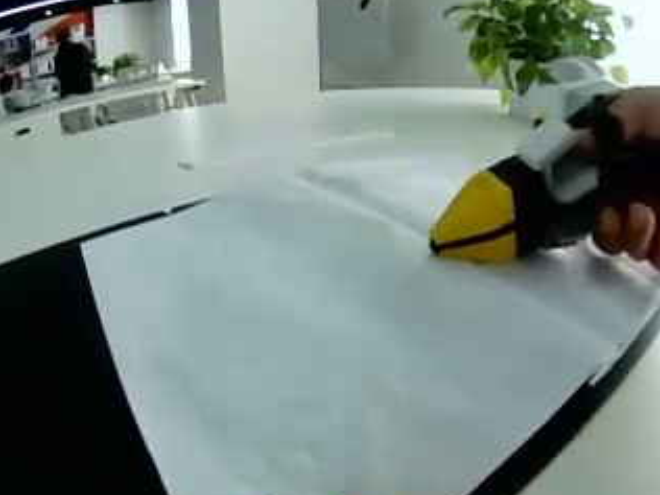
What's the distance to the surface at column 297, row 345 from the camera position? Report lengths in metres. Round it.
0.18 metres.
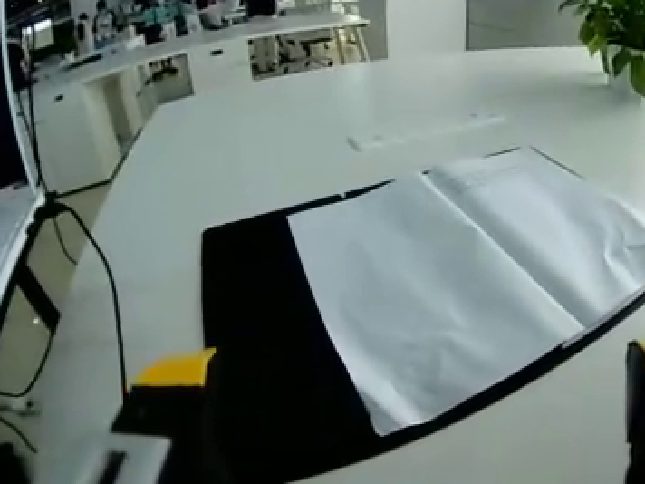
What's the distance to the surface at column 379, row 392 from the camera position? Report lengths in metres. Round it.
0.27 metres.
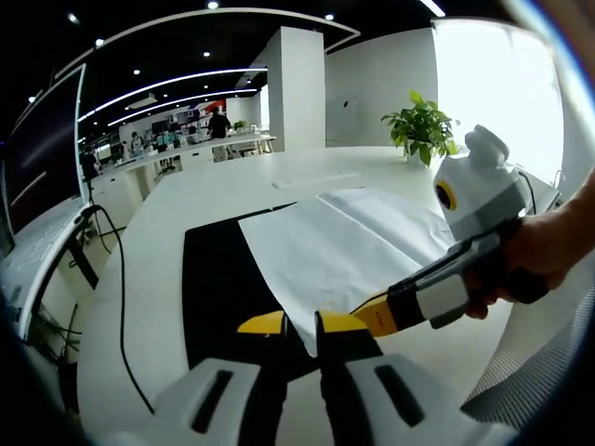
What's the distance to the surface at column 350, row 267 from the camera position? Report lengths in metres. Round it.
0.24 metres.
